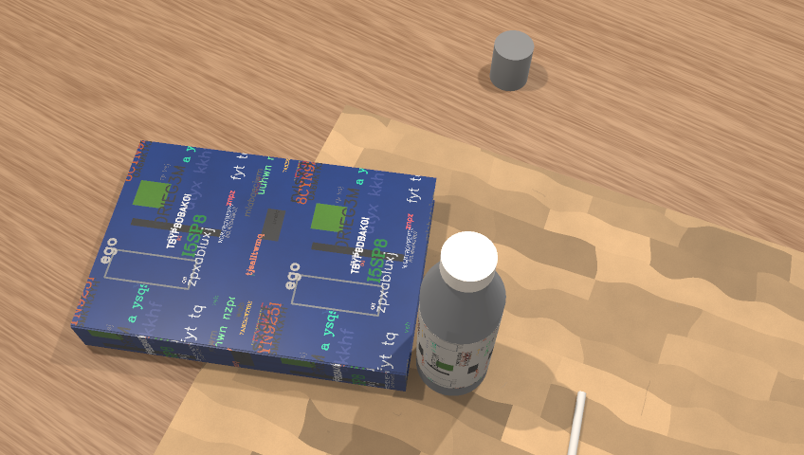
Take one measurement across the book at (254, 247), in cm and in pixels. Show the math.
Real size ≈ 15.6 cm
Opposite edges: (237, 366), (268, 156)
Apparent size = √((268 - 237)² + (366 - 156)²) = 212 px
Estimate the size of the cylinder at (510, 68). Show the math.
Real size ≈ 4.8 cm
Opposite edges: (507, 90), (516, 30)
Apparent size = √((516 - 507)² + (90 - 30)²) = 61 px
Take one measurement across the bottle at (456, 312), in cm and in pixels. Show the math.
Real size ≈ 4.6 cm
Opposite edges: (419, 309), (501, 317)
Apparent size = √((501 - 419)² + (317 - 309)²) = 82 px
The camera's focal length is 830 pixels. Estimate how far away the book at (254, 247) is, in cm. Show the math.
Distance = focal length · real size / apparent size = 830 · 15.6 / 212 = 61.1 cm
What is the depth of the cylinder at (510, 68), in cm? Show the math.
Distance = focal length · real size / apparent size = 830 · 4.8 / 61 = 65.3 cm
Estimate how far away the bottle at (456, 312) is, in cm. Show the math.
Distance = focal length · real size / apparent size = 830 · 4.6 / 82 = 46.6 cm
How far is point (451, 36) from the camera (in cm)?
71.7
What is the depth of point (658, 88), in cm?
69.0
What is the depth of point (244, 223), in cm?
58.3
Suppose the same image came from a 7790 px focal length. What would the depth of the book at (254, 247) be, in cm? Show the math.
Distance = focal length · real size / apparent size = 7790 · 15.6 / 212 = 573.2 cm
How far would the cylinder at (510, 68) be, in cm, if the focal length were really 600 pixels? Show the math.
Distance = focal length · real size / apparent size = 600 · 4.8 / 61 = 47.2 cm
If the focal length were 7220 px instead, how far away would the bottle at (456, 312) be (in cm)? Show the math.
Distance = focal length · real size / apparent size = 7220 · 4.6 / 82 = 405.0 cm
